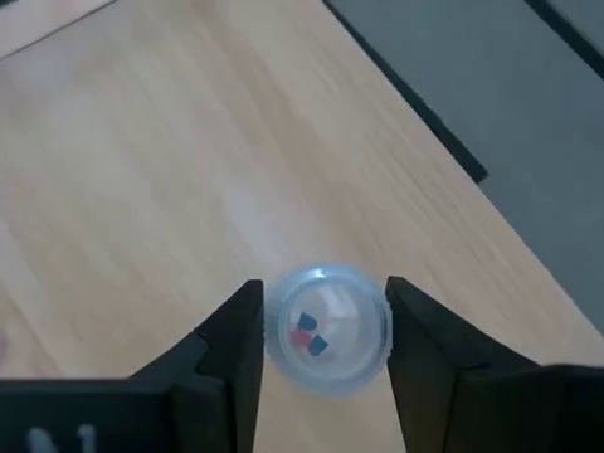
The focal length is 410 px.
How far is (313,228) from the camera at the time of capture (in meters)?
0.192

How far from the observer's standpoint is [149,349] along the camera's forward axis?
17.0cm

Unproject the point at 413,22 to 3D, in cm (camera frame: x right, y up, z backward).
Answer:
(35.9, 66.5, -134.5)

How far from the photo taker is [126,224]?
0.180 metres

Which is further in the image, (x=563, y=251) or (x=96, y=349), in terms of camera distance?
(x=563, y=251)

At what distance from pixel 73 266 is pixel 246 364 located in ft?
0.428

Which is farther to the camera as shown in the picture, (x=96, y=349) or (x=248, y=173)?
(x=248, y=173)

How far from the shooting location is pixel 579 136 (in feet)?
4.359

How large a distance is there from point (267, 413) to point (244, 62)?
0.169m

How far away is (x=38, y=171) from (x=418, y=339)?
7.20 inches

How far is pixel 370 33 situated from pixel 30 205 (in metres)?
1.327

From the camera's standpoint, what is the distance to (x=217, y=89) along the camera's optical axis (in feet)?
0.665

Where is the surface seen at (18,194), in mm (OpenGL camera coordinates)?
(-130, 15, -177)

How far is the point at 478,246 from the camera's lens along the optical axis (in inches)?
7.97

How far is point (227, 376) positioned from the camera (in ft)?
0.211

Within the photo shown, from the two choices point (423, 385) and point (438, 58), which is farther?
point (438, 58)

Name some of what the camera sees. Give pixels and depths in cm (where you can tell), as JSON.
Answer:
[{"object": "small translucent bottle", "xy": [324, 330], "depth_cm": 9.5}, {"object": "cap", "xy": [273, 339]}]

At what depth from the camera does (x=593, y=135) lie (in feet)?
4.388
